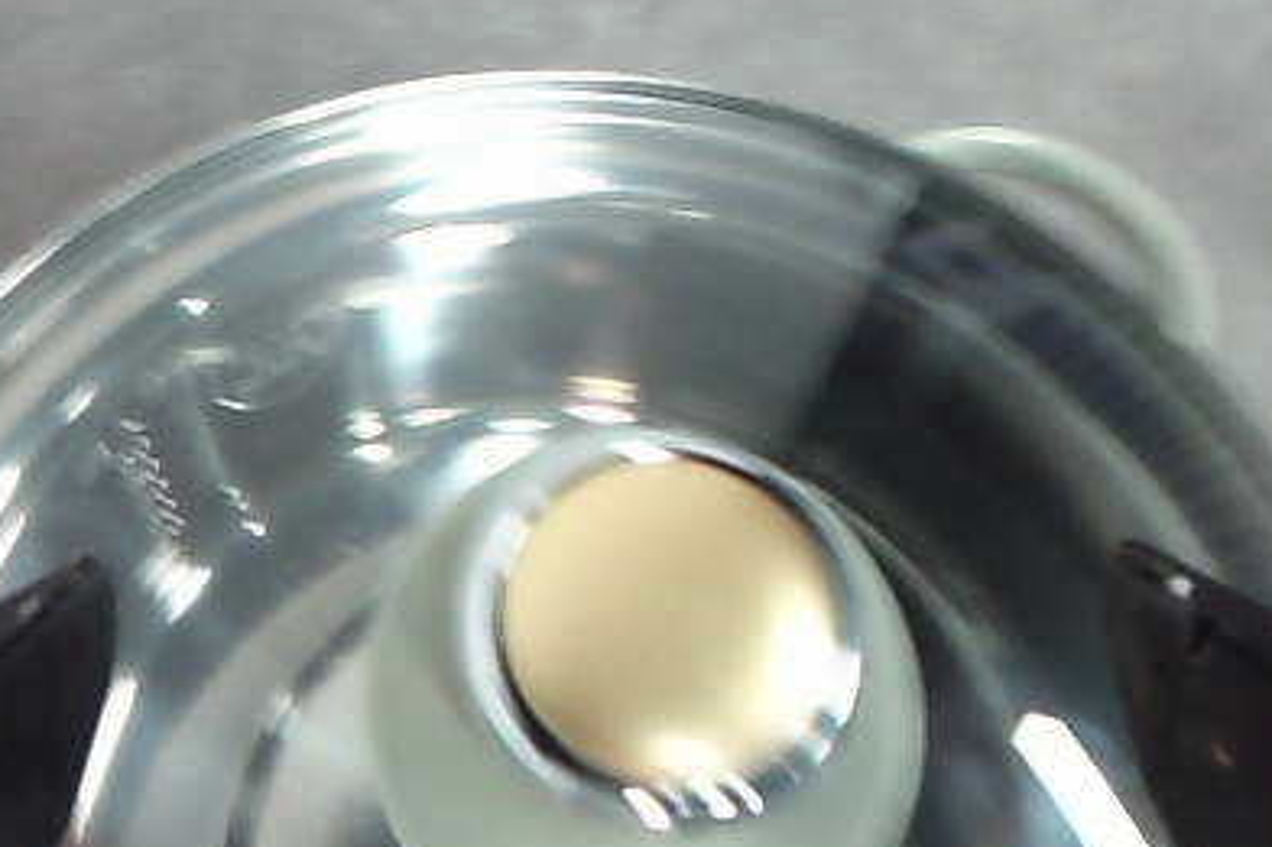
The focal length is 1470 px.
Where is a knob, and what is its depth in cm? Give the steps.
Location: (650, 741)
Edges: (549, 503), (796, 751)
Size in the image = √((796 − 549)² + (751 − 503)²) = 350 px
True size ≈ 4.0 cm
Distance = focal length × true size / size in the image = 1470 × 4.0 / 350 = 16.8 cm
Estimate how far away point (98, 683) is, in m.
0.127
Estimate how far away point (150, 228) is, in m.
0.251
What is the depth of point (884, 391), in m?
0.290
